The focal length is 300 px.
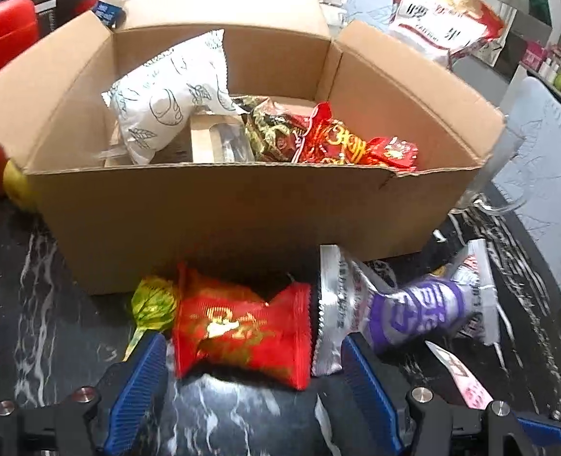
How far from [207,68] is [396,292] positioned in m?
0.173

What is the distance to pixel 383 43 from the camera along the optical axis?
22.9 cm

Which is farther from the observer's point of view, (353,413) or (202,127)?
(202,127)

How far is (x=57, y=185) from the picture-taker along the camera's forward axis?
0.080 m

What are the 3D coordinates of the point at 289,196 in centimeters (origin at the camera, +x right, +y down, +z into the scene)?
(0.4, -1.2, 11.4)

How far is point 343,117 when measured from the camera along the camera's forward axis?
300 millimetres

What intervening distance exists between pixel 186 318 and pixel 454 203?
172 mm

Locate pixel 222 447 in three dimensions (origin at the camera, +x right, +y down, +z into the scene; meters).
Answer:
(-0.024, 0.098, 0.105)

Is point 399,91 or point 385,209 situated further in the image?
point 399,91

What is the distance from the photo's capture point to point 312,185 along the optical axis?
0.112m

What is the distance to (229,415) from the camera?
11.6cm

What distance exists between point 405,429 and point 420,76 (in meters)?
0.235

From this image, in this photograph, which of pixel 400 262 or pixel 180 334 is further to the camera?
pixel 400 262

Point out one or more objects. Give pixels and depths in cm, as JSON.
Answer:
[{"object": "cardboard box", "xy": [252, 223], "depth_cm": 12.3}, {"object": "purple-and-silver packet", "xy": [396, 316], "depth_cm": 12.9}, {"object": "red candy wrapper", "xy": [243, 335], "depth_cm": 11.5}]

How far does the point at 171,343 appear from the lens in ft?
0.425

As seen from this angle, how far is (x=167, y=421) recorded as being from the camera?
0.107 metres

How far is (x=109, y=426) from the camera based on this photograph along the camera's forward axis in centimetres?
5.4

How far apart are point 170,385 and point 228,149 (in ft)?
0.447
